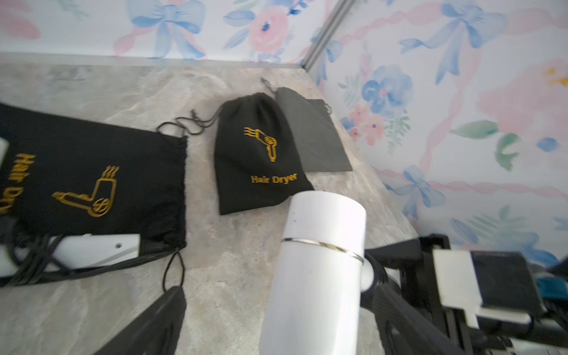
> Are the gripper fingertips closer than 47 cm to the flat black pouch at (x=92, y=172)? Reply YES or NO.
YES.
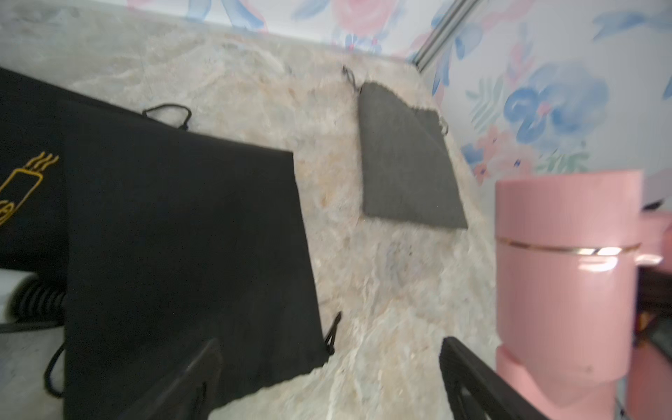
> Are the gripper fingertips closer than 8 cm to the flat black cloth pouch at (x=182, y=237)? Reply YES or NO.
NO.
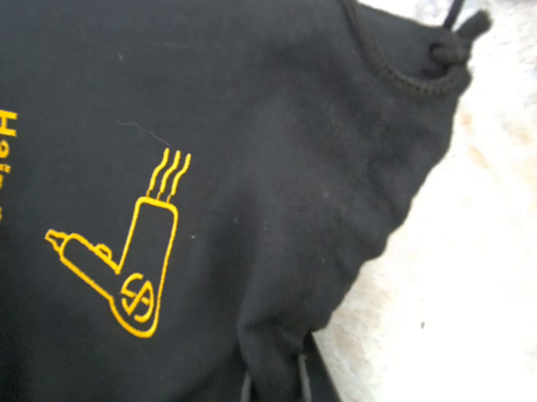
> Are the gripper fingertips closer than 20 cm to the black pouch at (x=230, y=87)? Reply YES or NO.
YES.
